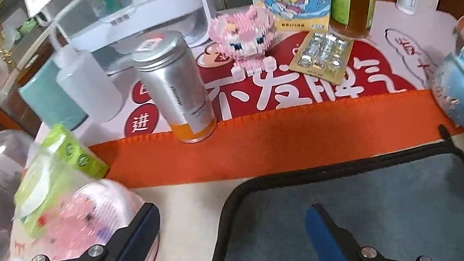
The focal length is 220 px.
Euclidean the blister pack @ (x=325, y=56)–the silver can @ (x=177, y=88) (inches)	8.3
